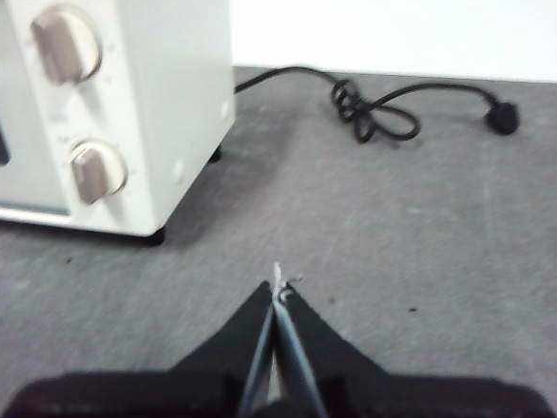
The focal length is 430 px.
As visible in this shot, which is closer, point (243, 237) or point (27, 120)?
point (27, 120)

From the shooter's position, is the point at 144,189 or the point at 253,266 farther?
the point at 253,266

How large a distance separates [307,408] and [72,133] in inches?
9.41

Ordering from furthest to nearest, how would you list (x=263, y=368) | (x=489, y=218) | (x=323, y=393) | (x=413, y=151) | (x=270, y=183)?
(x=413, y=151), (x=270, y=183), (x=489, y=218), (x=263, y=368), (x=323, y=393)

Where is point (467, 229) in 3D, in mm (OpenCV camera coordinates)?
(158, 17, 361)

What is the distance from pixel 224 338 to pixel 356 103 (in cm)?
45.5

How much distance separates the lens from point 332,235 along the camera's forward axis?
0.352m

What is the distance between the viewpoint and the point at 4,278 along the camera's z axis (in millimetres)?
302

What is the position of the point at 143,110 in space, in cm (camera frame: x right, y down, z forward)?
(-8.0, -5.8, 25.4)

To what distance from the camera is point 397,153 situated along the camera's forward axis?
477 mm

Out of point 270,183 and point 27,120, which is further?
point 270,183

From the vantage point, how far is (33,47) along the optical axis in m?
0.236

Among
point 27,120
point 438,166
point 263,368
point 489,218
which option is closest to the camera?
point 263,368

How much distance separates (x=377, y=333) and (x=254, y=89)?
0.465 meters

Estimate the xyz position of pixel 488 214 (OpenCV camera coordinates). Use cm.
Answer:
(18.4, 0.5, 37.9)

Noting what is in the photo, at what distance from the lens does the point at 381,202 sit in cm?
39.4

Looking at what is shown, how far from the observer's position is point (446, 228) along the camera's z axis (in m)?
0.362

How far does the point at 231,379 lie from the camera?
0.065 meters

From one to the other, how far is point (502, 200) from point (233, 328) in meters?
0.372

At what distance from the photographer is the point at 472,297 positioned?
29.6 centimetres

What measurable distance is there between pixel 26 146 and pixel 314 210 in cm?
22.5

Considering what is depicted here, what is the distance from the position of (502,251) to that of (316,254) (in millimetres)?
146

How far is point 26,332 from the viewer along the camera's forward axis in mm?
265
